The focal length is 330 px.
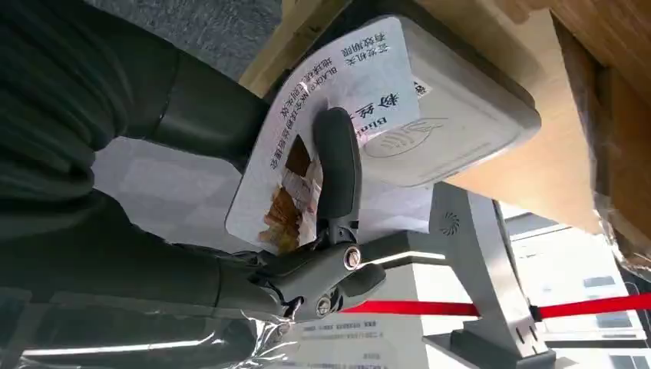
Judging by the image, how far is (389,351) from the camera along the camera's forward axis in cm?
325.5

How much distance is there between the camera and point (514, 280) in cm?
125.0

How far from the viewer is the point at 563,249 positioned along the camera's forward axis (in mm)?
3342

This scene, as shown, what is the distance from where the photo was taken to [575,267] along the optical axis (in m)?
3.247

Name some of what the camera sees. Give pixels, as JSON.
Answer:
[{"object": "sensor", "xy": [469, 115]}, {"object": "white card", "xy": [307, 115]}]
